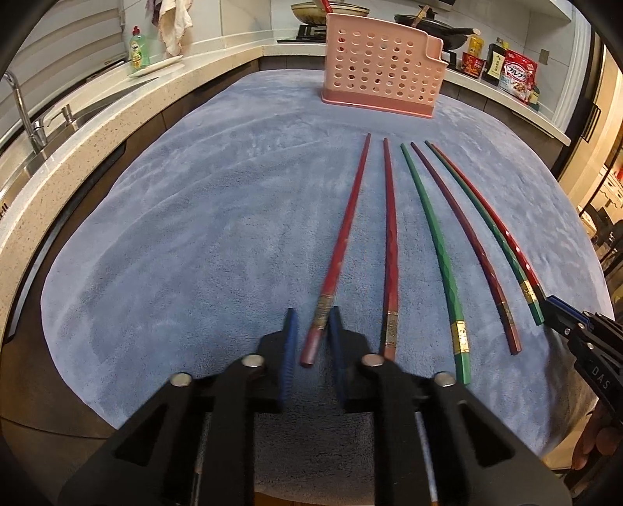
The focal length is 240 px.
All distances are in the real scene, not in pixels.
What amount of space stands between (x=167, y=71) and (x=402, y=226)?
611 millimetres

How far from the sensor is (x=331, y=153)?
21.4cm

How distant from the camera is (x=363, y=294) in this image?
0.133 metres

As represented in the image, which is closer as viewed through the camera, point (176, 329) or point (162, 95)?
point (176, 329)

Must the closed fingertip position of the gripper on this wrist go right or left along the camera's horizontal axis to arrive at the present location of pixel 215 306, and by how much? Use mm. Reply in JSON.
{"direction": "left", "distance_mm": 54}

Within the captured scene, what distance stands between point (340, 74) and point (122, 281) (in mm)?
350

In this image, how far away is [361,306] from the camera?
129 mm

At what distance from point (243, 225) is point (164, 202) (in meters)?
0.079

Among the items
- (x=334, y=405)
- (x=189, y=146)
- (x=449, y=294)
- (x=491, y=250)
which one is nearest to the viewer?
(x=334, y=405)

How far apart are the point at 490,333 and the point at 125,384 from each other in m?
0.228

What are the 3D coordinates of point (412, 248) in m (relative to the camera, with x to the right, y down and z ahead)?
(0.068, -0.003, 0.154)

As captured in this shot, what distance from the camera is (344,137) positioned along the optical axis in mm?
235

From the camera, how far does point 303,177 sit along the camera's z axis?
189 mm

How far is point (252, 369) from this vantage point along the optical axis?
73 millimetres

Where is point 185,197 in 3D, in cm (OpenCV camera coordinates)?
(-10.3, -4.5, 17.2)

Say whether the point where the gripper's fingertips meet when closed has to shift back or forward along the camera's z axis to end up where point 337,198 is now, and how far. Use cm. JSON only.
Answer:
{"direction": "forward", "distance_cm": 4.6}

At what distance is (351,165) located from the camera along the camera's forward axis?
0.204 m

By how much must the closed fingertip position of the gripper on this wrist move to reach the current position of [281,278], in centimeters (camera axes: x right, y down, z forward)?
(-1.8, -2.0, 0.6)

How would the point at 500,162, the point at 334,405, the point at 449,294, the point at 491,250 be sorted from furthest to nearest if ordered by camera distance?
the point at 500,162 > the point at 491,250 > the point at 449,294 > the point at 334,405

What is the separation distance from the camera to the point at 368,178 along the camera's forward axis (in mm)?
195

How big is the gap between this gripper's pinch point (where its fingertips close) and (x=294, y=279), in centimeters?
2.2

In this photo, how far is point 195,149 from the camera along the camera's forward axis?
215 mm

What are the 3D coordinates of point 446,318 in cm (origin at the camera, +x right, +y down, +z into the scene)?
(8.2, 4.0, 12.5)

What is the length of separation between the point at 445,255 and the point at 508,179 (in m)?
0.215

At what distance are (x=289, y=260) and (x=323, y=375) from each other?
6.9cm

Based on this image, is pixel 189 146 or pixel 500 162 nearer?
pixel 189 146
